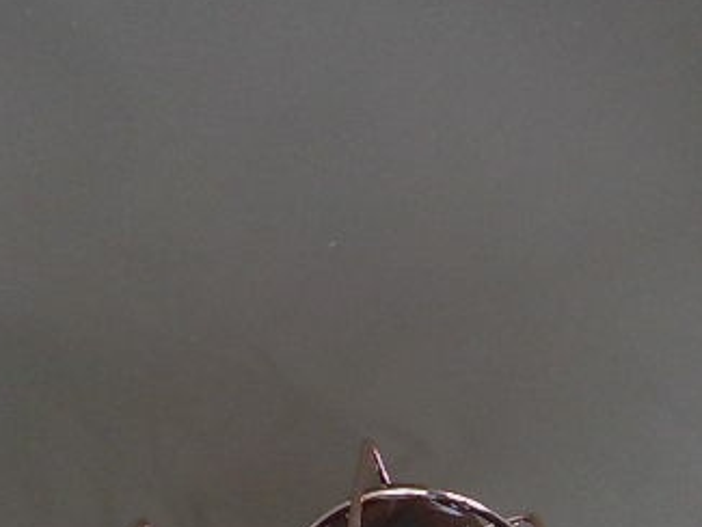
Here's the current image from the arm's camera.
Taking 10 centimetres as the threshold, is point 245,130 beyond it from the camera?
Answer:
yes
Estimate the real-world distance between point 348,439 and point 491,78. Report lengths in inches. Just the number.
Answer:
6
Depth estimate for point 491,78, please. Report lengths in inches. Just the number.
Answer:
14
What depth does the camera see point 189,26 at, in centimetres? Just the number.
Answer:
35
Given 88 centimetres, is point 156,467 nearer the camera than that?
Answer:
yes
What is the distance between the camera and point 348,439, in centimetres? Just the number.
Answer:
38
